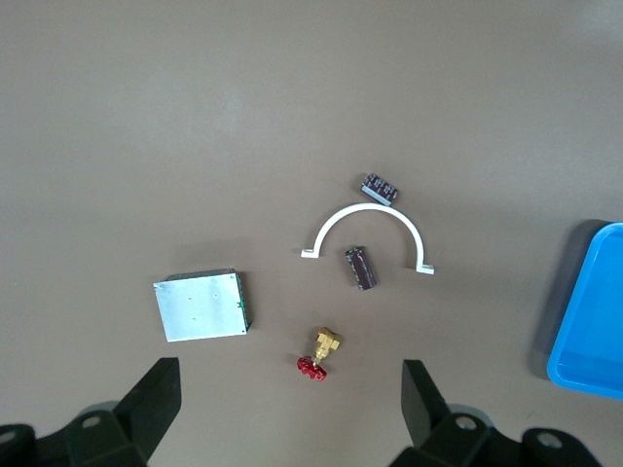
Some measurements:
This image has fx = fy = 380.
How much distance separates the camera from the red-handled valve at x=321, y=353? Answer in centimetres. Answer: That's 59.1 centimetres.
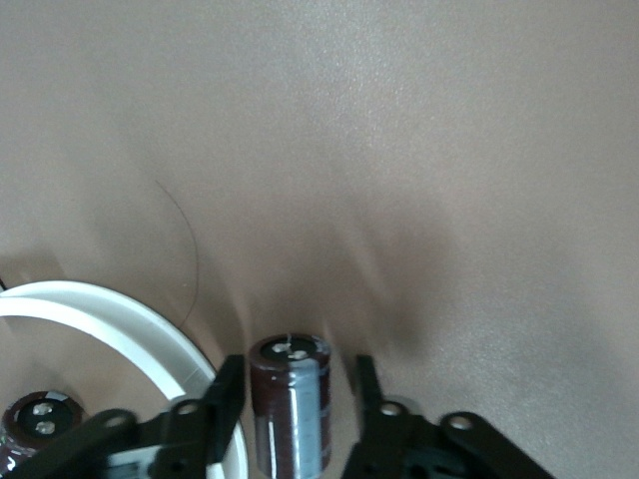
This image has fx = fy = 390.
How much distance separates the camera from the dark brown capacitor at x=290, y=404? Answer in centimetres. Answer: That's 12.8 centimetres.
